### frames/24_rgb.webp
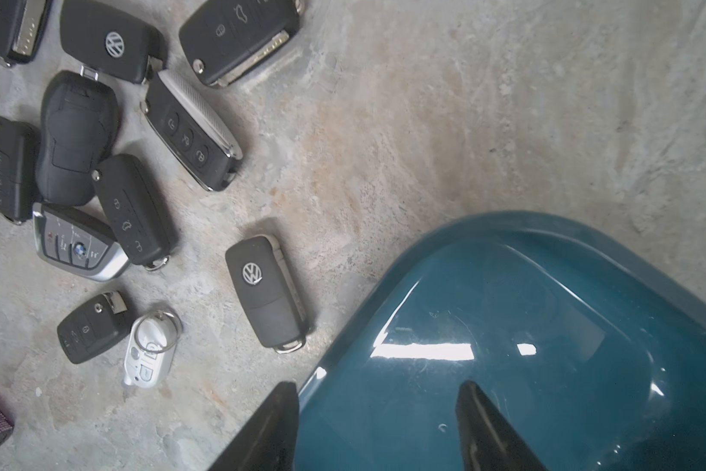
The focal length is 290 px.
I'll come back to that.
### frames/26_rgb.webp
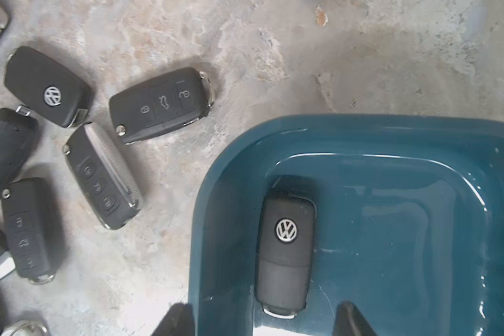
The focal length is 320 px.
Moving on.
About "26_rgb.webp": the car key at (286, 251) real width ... 33 millimetres
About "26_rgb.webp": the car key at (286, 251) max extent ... 68 millimetres
